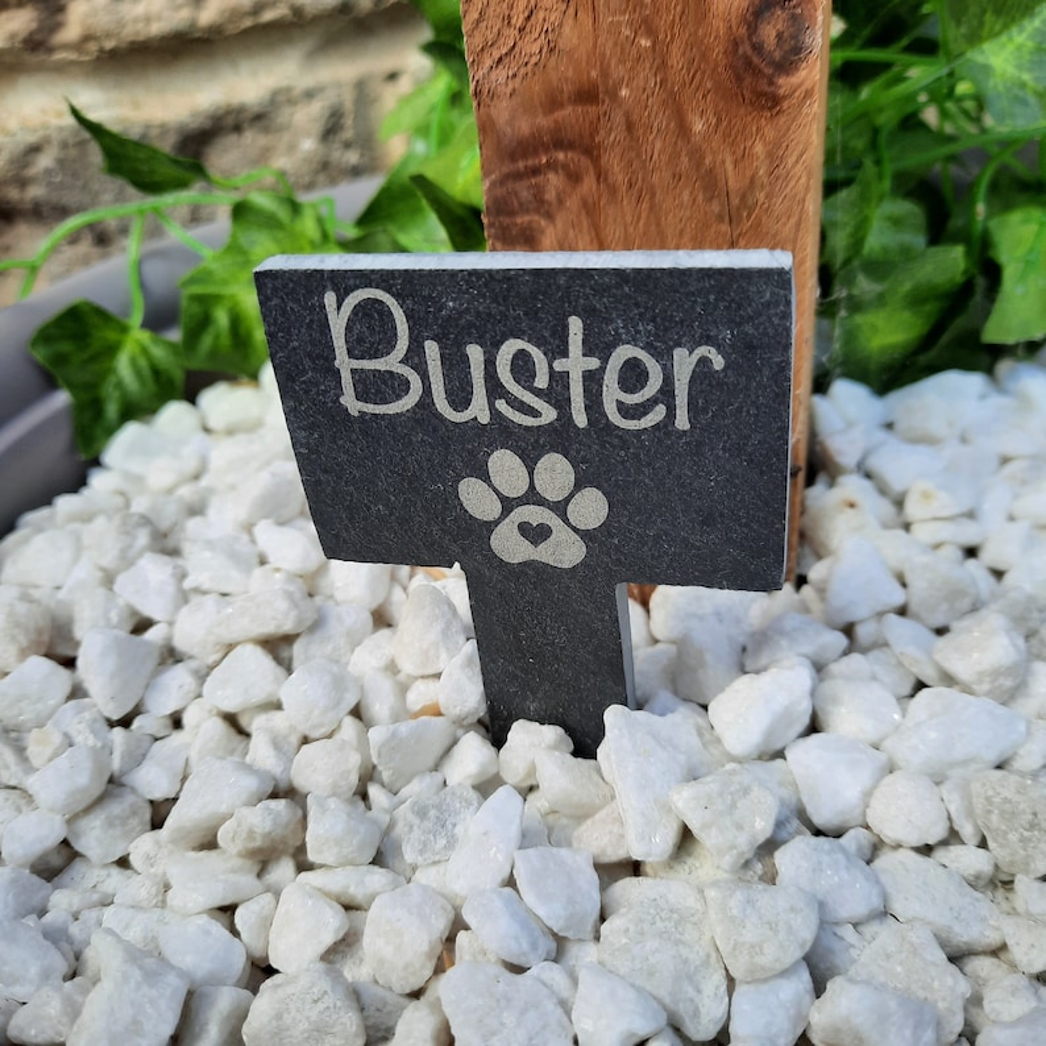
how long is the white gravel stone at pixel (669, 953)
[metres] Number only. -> 0.030
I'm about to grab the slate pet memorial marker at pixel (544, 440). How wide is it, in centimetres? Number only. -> 9.1
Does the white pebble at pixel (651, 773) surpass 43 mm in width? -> no
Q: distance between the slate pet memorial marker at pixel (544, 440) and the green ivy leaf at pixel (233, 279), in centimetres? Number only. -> 16.9
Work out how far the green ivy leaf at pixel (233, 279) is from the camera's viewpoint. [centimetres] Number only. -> 43.1
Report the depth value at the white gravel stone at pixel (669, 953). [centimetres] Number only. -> 28.1
